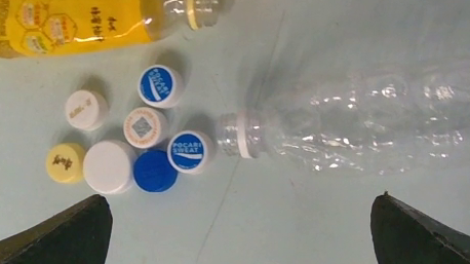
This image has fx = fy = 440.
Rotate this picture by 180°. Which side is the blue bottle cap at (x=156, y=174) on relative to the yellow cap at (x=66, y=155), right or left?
left
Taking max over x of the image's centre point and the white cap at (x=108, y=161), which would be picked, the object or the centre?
the centre
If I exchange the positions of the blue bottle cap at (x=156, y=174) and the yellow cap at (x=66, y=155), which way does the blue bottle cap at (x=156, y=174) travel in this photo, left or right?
left
